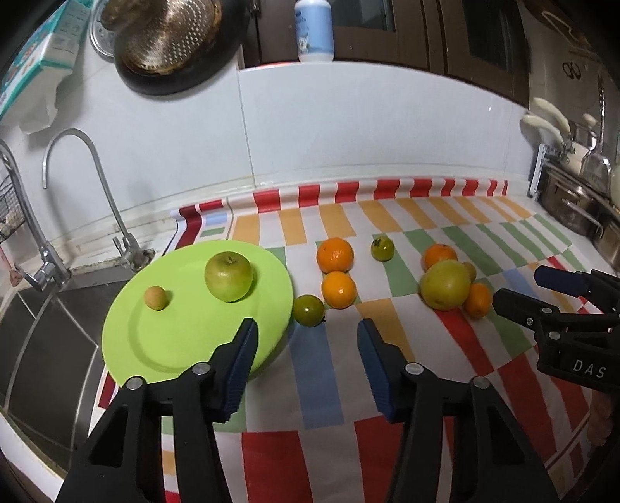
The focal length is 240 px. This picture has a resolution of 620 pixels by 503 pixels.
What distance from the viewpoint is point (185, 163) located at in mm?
341

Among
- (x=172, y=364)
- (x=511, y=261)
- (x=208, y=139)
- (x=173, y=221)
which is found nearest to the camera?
(x=172, y=364)

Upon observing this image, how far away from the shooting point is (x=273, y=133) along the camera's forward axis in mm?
336

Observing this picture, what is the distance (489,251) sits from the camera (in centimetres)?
27.0

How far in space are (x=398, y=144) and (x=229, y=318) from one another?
0.39 m

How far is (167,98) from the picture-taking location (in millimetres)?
263

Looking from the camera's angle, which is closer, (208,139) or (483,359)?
(483,359)

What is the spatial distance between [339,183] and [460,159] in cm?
28.2

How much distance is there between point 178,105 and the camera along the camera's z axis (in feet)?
0.90

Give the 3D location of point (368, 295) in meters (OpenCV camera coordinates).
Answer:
(0.061, 0.033, 0.233)

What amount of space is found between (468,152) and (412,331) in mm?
427

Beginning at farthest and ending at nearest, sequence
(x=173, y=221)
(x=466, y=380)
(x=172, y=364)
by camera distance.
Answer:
(x=173, y=221) → (x=172, y=364) → (x=466, y=380)

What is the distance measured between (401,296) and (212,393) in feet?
0.67

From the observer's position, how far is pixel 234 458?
0.12 meters

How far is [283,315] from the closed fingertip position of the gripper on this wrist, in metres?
0.07

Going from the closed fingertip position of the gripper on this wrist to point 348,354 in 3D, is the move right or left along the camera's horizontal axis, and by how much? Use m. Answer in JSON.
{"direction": "right", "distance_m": 0.034}

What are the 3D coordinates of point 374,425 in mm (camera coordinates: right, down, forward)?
(48, 115, 134)

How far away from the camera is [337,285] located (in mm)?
214

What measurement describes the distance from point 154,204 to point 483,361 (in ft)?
1.75

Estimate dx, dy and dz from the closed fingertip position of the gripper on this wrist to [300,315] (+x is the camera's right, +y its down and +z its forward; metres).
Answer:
(-0.005, 0.010, 0.070)

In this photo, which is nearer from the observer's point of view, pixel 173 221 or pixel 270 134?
pixel 270 134

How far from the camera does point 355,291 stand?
0.719ft

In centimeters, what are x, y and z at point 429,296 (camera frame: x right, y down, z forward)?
(11.2, 3.0, 19.6)

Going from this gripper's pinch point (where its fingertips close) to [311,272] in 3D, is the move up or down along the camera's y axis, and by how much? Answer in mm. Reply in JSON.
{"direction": "up", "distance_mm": 23}

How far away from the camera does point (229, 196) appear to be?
1.212ft

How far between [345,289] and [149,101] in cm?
41.2
